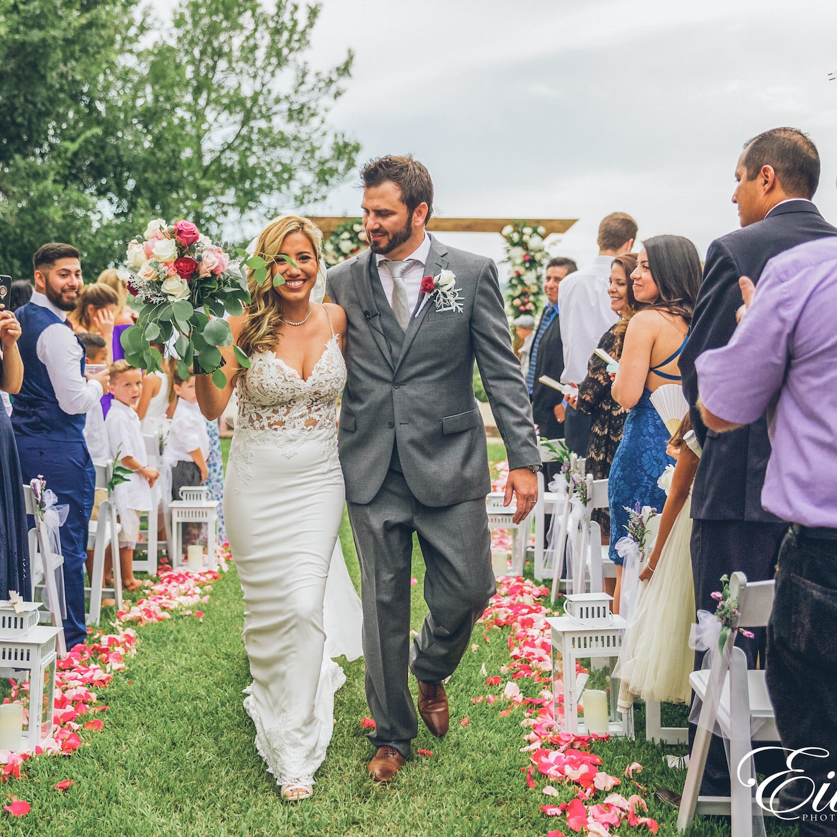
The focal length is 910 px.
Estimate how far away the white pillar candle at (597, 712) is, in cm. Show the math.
Endpoints: (595, 689), (596, 734)
Actual size ≈ 20.3 cm
Size in pixels = √((596 − 595)² + (734 − 689)²) = 45 px
Distance = focal length × actual size / size in pixels = 910 × 20.3 / 45 = 410.5 cm
